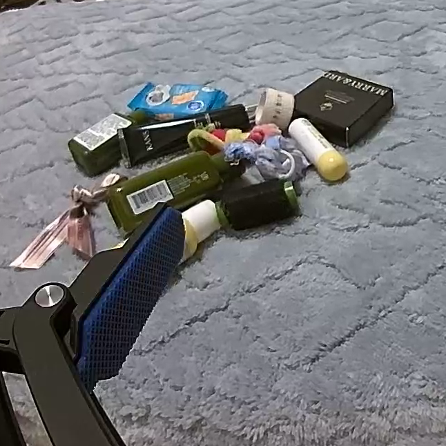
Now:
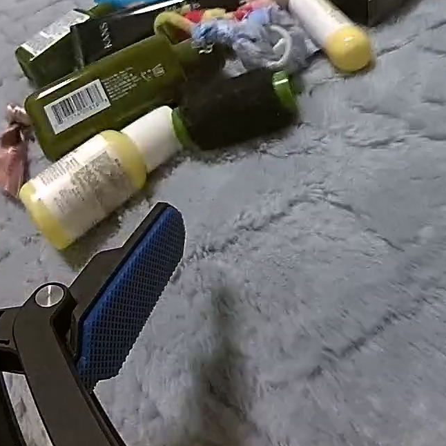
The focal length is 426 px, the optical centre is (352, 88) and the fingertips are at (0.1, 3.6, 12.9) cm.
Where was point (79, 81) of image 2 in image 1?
[149, 179]
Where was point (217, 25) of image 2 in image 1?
[243, 147]
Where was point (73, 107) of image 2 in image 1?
[147, 197]
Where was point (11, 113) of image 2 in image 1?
[77, 194]
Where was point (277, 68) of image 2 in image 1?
[286, 179]
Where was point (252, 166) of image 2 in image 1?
[270, 241]
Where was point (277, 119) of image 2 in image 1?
[286, 212]
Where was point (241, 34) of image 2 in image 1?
[261, 155]
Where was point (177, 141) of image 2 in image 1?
[218, 223]
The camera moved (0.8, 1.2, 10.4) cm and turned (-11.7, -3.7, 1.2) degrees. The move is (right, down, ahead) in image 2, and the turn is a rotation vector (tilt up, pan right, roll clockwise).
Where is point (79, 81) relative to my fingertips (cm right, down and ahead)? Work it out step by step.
Match in image 1: (149, 179)
Lens distortion: too large to triangulate
Depth ≈ 16.0 cm
Right of the camera ≈ -12.0 cm
Down from the camera ≈ -0.3 cm
Offset = (right, down, depth) - fingertips = (-12.0, -0.3, 16.0) - (0.1, 3.6, 12.9) = (-12.1, -3.9, 3.1) cm
Would the fingertips close on that exact spot? no
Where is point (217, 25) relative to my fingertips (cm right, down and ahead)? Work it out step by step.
Match in image 1: (243, 147)
Lens distortion: small
Without the rotation = (243, 147) rotated by (11.7, 3.7, -1.2) degrees = (273, 61)
Shift in x = 273 - 217 = 56 px
Pixels from centre = 273 - 352 = -79 px
Depth = (focal length × move right - pixels from centre × move ahead) / shift = (426 × 0.8 - (-79) × 10.4) / 56 = (340.8 - (-821.6)) / 56 = 1162.4 / 56 = 20.8 cm
Right of the camera ≈ -6.9 cm
Down from the camera ≈ -3.2 cm
Offset = (right, down, depth) - fingertips = (-6.9, -3.2, 20.8) - (0.1, 3.6, 12.9) = (-7.0, -6.8, 7.9) cm
Would the fingertips close on that exact spot? no
